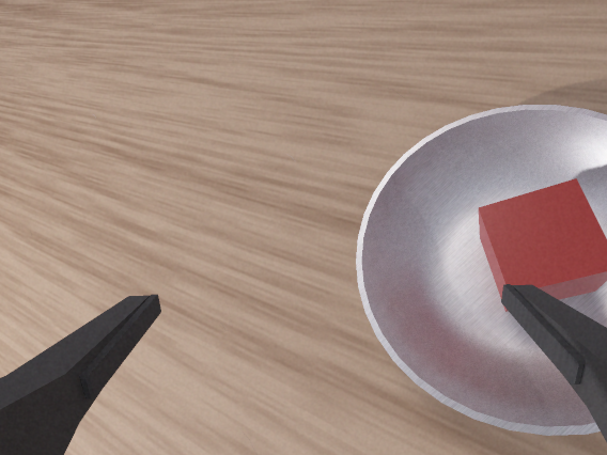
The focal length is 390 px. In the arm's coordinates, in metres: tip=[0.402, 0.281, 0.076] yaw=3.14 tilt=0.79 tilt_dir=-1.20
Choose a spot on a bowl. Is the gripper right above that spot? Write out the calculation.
Bowl: pixel (452, 279)
Going straight down, the gripper lands at: (399, 336)
Offset right in the image ≈ 0.027 m
Offset up in the image ≈ 0.029 m
Image right, in the arm's axes = (cos(yaw), sin(yaw)) = (cos(3.14), sin(3.14)) = (-1.000, 0.002)
Image up, in the arm's axes = (-sin(yaw), cos(yaw)) = (-0.002, -1.000)
Move = offset right * image right + offset up * image up = 0.027 * (-1.000, 0.002) + 0.029 * (-0.002, -1.000) = (-0.027, -0.029) m
Goal = tip + move = (0.402, 0.281) + (-0.027, -0.029) = (0.375, 0.252) m
Length of the move = sqrt((-0.027)^2 + (-0.029)^2) = 0.040 m
Lined up (within 0.02 m)? 0.040 >= 0.02, so no
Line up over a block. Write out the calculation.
Block: pixel (547, 241)
Going straight down, the gripper lands at: (399, 336)
Offset right in the image ≈ 0.066 m
Offset up in the image ≈ 0.030 m
Image right, in the arm's axes = (cos(yaw), sin(yaw)) = (cos(3.14), sin(3.14)) = (-1.000, 0.002)
Image up, in the arm's axes = (-sin(yaw), cos(yaw)) = (-0.002, -1.000)
Move = offset right * image right + offset up * image up = 0.066 * (-1.000, 0.002) + 0.030 * (-0.002, -1.000) = (-0.066, -0.030) m
Goal = tip + move = (0.402, 0.281) + (-0.066, -0.030) = (0.336, 0.251) m
Length of the move = sqrt((-0.066)^2 + (-0.030)^2) = 0.072 m
Lined up already (within 0.02 m)? 0.072 >= 0.02, so no
